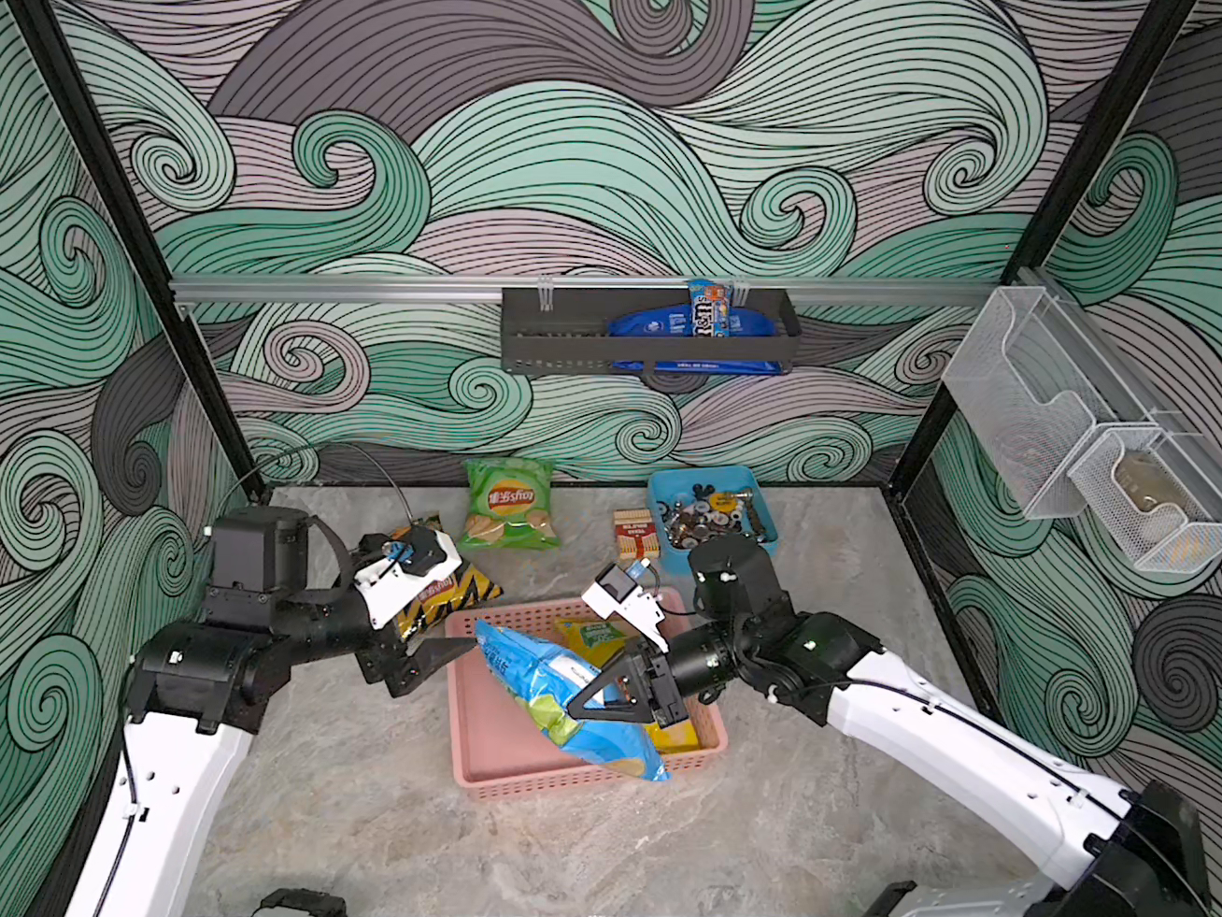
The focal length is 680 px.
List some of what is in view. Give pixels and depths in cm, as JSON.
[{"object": "red playing card box", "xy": [637, 538], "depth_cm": 113.5}, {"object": "blue packet on shelf", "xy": [660, 321], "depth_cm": 94.7}, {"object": "small snack packet on shelf", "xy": [710, 297], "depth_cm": 92.5}]
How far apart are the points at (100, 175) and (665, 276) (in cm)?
73.7
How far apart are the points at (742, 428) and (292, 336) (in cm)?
76.1
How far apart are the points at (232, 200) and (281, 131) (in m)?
0.126
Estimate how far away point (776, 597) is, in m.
0.590
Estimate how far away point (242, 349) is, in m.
1.068
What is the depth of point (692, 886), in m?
0.807
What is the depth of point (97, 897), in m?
0.383
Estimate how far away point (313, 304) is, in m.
1.012
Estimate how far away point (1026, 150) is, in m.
0.846
